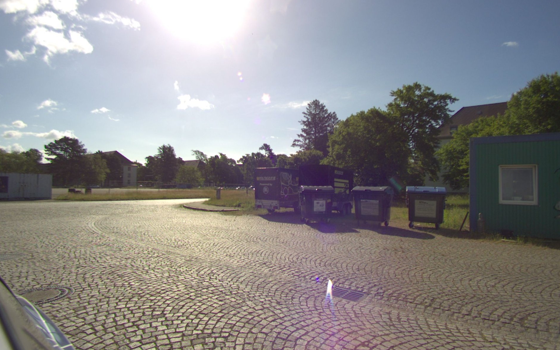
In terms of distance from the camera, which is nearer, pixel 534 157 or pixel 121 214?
pixel 534 157

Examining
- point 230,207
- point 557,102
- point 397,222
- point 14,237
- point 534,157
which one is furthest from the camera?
point 557,102

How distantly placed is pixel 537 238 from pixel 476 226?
1516mm

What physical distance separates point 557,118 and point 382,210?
27.0 metres

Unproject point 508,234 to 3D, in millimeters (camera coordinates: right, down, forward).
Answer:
(6542, 1645, 8516)

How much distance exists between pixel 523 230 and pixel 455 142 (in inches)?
1946

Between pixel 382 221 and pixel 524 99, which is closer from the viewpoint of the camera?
pixel 382 221

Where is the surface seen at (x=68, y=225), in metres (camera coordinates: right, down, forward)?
(-7.50, 1.76, 10.40)

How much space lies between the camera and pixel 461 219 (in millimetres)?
11898

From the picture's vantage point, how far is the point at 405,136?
101 ft

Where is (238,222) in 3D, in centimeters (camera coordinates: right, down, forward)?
(-166, 185, 1173)

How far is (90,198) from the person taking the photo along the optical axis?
99.8 feet

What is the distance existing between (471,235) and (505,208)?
4.43ft

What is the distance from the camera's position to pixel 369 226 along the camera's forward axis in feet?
35.0

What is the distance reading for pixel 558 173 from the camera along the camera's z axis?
8.38 m

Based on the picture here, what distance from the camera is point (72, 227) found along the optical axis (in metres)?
10.1

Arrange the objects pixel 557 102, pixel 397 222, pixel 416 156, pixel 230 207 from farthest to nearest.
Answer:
pixel 416 156 → pixel 557 102 → pixel 230 207 → pixel 397 222

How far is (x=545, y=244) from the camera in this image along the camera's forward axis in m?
7.62

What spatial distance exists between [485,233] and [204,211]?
14.0m

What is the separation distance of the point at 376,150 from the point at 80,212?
27.4 metres

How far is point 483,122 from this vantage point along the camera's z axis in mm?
47832

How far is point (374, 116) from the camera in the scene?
1235 inches

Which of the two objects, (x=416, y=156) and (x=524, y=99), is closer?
(x=524, y=99)
